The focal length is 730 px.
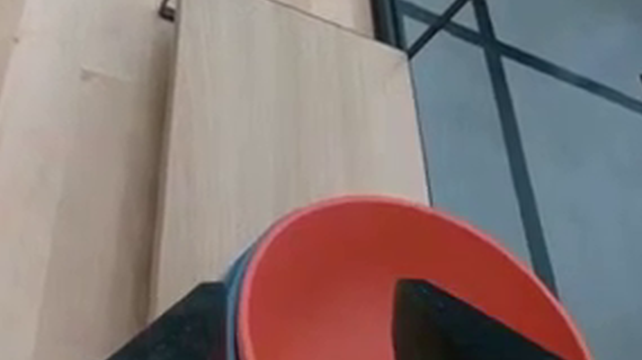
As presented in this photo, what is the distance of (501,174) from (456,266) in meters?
1.83

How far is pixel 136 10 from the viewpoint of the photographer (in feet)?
1.75

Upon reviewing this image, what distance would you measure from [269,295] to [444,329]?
218mm

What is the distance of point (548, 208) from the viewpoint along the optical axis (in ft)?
7.05

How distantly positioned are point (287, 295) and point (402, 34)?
39.7cm

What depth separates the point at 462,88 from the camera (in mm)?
2245

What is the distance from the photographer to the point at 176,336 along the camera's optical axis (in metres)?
0.08

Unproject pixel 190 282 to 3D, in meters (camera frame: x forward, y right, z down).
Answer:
(0.398, -0.073, 0.057)

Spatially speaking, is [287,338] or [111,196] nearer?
[287,338]

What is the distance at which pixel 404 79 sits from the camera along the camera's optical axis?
0.59 meters

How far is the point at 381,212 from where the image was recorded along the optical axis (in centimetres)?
33.2

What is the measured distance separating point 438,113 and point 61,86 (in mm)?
1733

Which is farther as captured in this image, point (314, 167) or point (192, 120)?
point (314, 167)

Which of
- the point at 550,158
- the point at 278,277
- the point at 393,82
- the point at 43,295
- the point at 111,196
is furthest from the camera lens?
the point at 550,158

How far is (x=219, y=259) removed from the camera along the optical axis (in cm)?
41.6

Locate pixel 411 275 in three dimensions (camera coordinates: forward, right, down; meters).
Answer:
(0.345, 0.041, 0.045)

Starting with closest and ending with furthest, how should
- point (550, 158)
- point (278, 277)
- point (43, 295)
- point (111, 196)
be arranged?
point (278, 277) < point (43, 295) < point (111, 196) < point (550, 158)

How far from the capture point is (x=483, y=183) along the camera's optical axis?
2.06 meters

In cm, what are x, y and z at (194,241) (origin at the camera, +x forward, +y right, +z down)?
(41.3, -7.3, 3.6)

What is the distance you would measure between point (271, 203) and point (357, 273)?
132mm

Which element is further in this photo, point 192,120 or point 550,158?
point 550,158

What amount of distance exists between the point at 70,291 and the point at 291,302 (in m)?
0.15

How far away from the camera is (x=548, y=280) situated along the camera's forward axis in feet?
6.52
